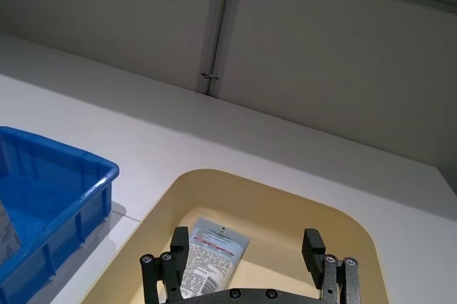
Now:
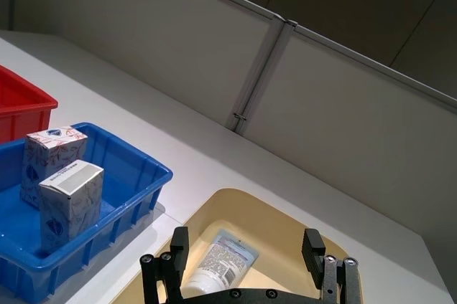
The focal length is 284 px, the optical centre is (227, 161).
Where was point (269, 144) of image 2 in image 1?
[250, 100]
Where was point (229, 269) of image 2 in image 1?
[207, 278]
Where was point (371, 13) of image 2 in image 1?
out of view
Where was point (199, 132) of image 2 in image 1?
[165, 104]
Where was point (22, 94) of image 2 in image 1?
out of view
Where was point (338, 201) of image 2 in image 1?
[338, 149]
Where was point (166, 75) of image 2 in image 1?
[116, 46]
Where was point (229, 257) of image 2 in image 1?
[208, 260]
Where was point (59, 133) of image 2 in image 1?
out of view
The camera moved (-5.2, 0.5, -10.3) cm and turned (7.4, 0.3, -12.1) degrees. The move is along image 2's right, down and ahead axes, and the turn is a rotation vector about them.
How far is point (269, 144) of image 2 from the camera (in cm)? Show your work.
In image 1: (250, 100)
Lens distortion: small
With the camera's turn undone = (250, 100) rotated by (-7.4, -0.3, 12.1) degrees = (256, 143)
Disparity in x = 256 − 269 = -13 px
Pixels from centre = 256 − 227 = 29 px
Depth = (focal length × move right − pixels from centre × move ahead) ÷ disparity = (284 × (-5.2) − 29 × (-10.3)) ÷ (-13) = (-1476.8 − (-298.7)) ÷ (-13) = -1178.1 ÷ (-13) = 90.6 cm
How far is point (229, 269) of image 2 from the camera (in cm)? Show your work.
In image 1: (207, 278)
Lens distortion: small
With the camera's turn undone = (207, 278) rotated by (-7.4, -0.3, 12.1) degrees = (175, 316)
Disparity in x = 175 − 229 = -54 px
Pixels from centre = 175 − 227 = -52 px
Depth = (focal length × move right − pixels from centre × move ahead) ÷ disparity = (284 × (-5.2) − (-52) × (-10.3)) ÷ (-54) = (-1476.8 − 535.6) ÷ (-54) = -2012.4 ÷ (-54) = 37.3 cm
